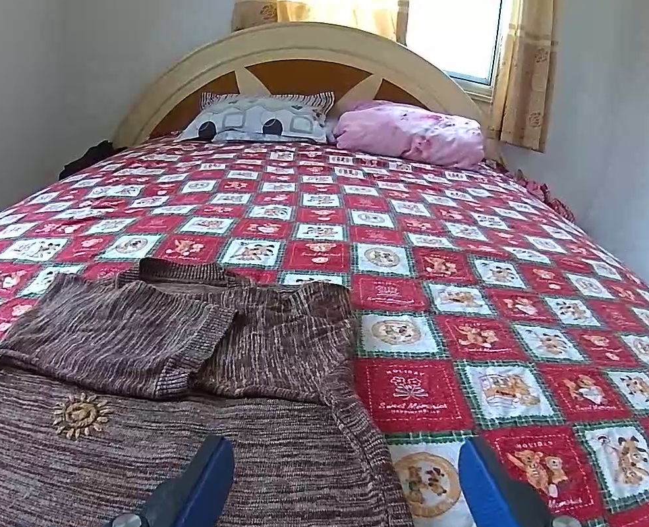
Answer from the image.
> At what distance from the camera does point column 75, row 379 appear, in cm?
29.8 cm
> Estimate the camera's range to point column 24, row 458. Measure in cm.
21.8 cm
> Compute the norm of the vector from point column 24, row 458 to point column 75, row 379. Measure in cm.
9.0 cm
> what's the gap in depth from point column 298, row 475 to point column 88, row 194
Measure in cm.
65.5 cm
